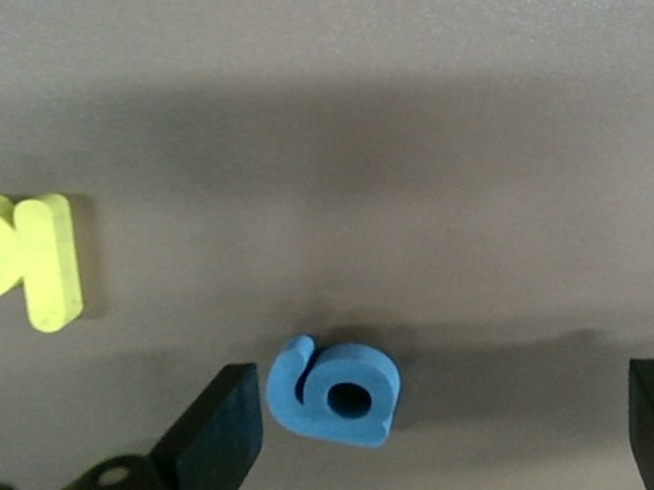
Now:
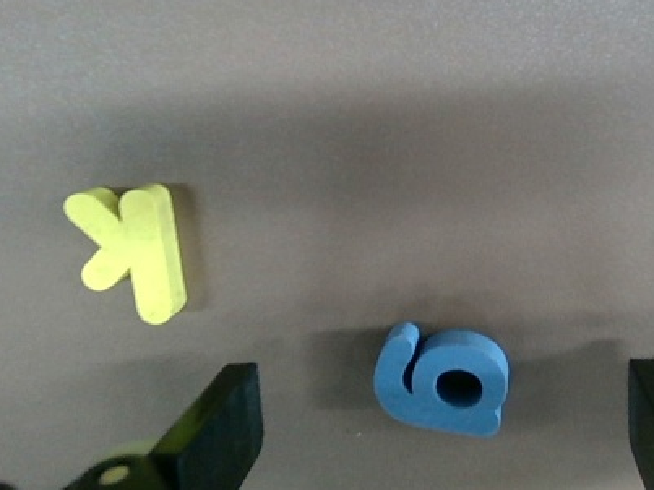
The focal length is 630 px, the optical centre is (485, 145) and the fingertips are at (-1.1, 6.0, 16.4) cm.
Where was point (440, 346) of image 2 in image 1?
[332, 359]
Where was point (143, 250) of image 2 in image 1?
[37, 259]
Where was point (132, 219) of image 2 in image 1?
[26, 228]
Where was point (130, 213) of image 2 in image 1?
[24, 222]
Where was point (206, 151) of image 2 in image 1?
[110, 161]
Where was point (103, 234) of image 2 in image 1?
out of view
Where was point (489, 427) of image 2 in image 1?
[377, 437]
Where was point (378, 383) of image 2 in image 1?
[270, 394]
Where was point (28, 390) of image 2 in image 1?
out of view
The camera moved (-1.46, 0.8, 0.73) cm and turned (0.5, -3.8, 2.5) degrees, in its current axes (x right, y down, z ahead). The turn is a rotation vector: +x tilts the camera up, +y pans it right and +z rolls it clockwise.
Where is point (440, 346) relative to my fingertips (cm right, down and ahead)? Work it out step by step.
In image 1: (332, 359)
Lens distortion: small
With the camera's turn undone = (332, 359) rotated by (-0.5, 3.8, -2.5) degrees = (385, 368)
Disparity in x = 385 - 440 = -55 px
Pixels from centre = 385 - 485 = -100 px
Depth = (focal length * move right - pixels from centre * move ahead) / disparity = (630 * (-1.46) - (-100) * 0.73) / (-55) = (-919.8 - (-73)) / (-55) = -846.8 / (-55) = 15.4 cm
Right of the camera = (x - centre x) * depth / focal length = (440 - 485) * 15.4 / 630 = -1.1 cm
Down from the camera = (y - centre y) * depth / focal length = (346 - 145) * 15.4 / 630 = 4.9 cm
Offset = (right, down, depth) - fingertips = (-1.1, 4.9, 15.4) - (-1.1, 6.0, 16.4) = (0.0, -1.1, -1.0) cm
If I closed now, would that point be between the fingertips? maybe
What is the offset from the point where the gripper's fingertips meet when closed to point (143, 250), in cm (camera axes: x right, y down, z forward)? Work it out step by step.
In image 1: (37, 259)
Lens distortion: small
With the camera's turn undone = (37, 259) rotated by (-0.5, 3.8, -2.5) degrees = (102, 277)
Disparity in x = 102 - 143 = -41 px
Pixels from centre = 102 - 485 = -383 px
Depth = (focal length * move right - pixels from centre * move ahead) / disparity = (630 * (-1.46) - (-383) * 0.73) / (-41) = (-919.8 - (-279.59)) / (-41) = -640.21 / (-41) = 15.6 cm
Right of the camera = (x - centre x) * depth / focal length = (143 - 485) * 15.6 / 630 = -8.5 cm
Down from the camera = (y - centre y) * depth / focal length = (250 - 145) * 15.6 / 630 = 2.6 cm
Offset = (right, down, depth) - fingertips = (-8.5, 2.6, 15.6) - (-1.1, 6.0, 16.4) = (-7.4, -3.4, -0.8) cm
If I closed now, would that point be between the fingertips? no
